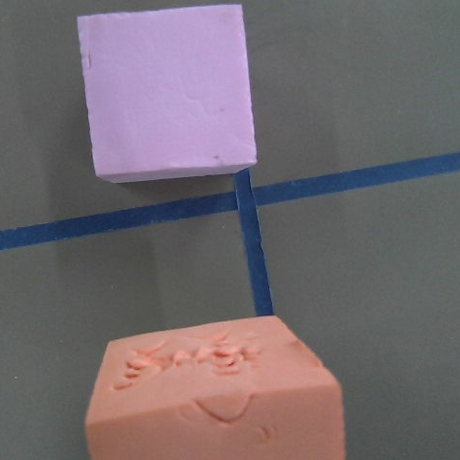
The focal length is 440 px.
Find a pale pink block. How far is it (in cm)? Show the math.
Pixel: (166, 71)
Edge pixels: (86, 101), (249, 85)
Span in the image = sqrt((249 - 86)^2 + (101 - 85)^2) = 164 px
Physical span: about 6.0 cm
Distance = focal length * physical span / span in the image = 440 * 6.0 / 164 = 16.1 cm
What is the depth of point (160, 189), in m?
0.22
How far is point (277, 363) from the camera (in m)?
0.12
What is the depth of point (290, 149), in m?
0.23
